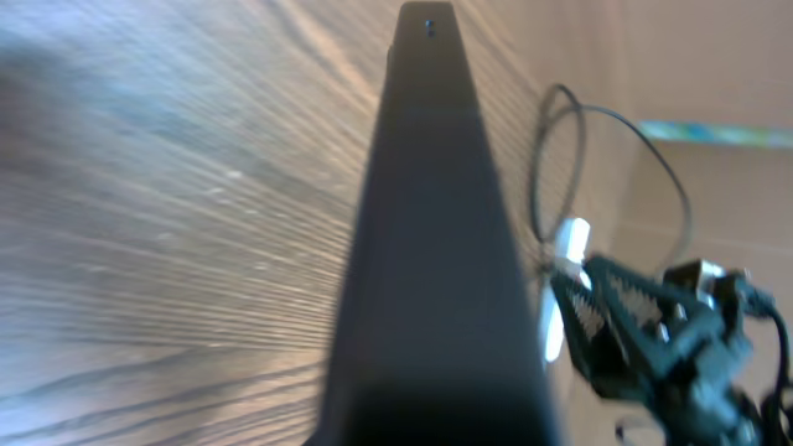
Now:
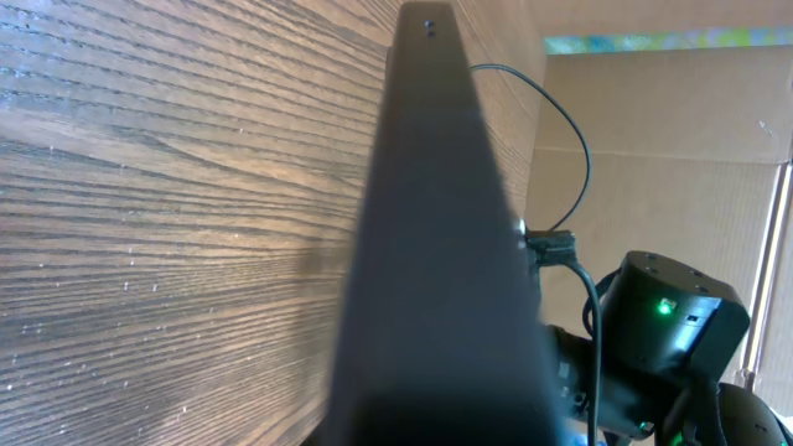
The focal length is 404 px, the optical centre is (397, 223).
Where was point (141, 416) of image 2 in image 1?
[302, 291]
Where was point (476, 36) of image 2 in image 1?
[586, 95]
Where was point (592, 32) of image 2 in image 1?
[690, 121]
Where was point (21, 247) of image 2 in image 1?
[287, 115]
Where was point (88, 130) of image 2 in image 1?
[340, 53]
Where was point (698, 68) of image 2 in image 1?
out of view
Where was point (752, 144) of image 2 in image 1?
out of view
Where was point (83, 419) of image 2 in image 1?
[274, 267]
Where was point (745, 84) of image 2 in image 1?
out of view
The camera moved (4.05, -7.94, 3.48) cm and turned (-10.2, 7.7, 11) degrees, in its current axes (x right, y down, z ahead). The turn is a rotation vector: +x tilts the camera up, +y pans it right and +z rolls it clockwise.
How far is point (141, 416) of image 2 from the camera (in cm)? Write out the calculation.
Same point in image 1: (302, 291)
Lens distortion: small
Without the rotation = (302, 291) rotated by (10.2, -7.7, -11) degrees = (253, 242)
Parallax in y = 242 - 416 = -174 px
Pixels from centre = 242 - 223 = 19 px
Depth = (focal length * move down - pixels from centre * move ahead) / parallax = (404 * (-7.94) - 19 * 3.48) / (-174) = (-3207.76 - 66.12) / (-174) = -3273.88 / (-174) = 18.8 cm
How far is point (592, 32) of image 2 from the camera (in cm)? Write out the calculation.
Same point in image 1: (690, 121)
Lens distortion: small
Without the rotation = (690, 121) rotated by (10.2, -7.7, -11) degrees = (601, 2)
Parallax in y = 2 - 32 = -30 px
Pixels from centre = 2 - 223 = -221 px
Depth = (focal length * move down - pixels from centre * move ahead) / parallax = (404 * (-7.94) - (-221) * 3.48) / (-30) = (-3207.76 - (-769.08)) / (-30) = -2438.68 / (-30) = 81.3 cm
